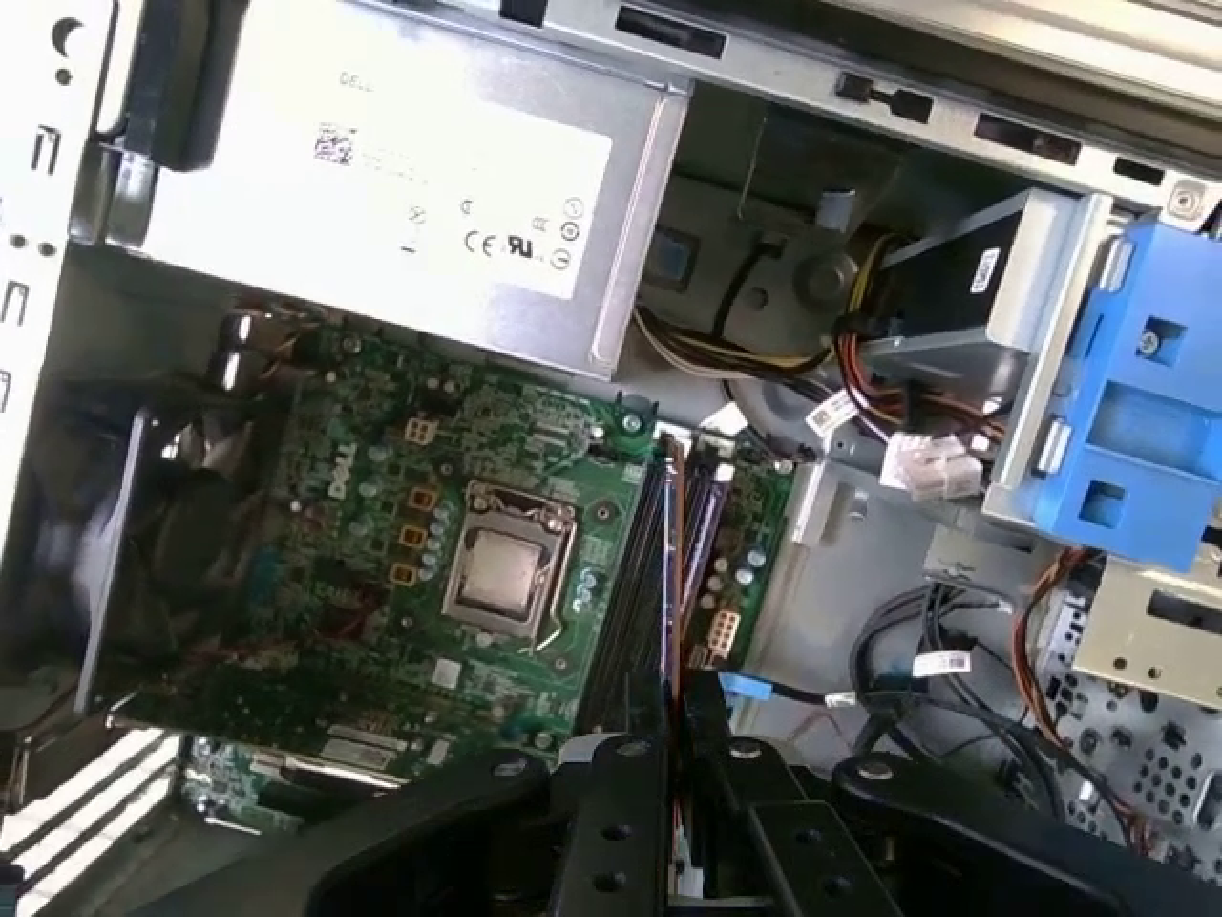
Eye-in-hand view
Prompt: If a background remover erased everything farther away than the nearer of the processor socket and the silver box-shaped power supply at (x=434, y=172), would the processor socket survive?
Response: No

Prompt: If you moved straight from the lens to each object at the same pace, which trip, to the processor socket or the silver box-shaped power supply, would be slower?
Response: The processor socket

